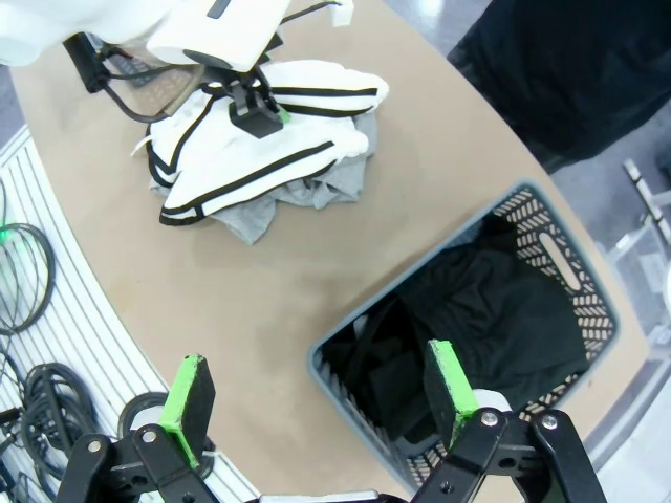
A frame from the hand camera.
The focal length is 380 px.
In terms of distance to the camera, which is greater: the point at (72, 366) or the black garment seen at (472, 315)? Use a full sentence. Between the point at (72, 366) and the black garment seen at (472, 315), the object deeper in the scene is the point at (72, 366).
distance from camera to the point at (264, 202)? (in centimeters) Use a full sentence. The distance between the lens and the point at (264, 202) is 45.7 cm.
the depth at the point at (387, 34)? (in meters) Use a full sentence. Looking through the camera, the point at (387, 34) is about 0.513 m away.
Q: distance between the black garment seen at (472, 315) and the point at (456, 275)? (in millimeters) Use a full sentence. The distance of the black garment seen at (472, 315) from the point at (456, 275) is about 50 mm.
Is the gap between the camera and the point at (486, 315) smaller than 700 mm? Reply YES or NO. YES
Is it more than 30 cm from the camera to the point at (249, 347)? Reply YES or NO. YES
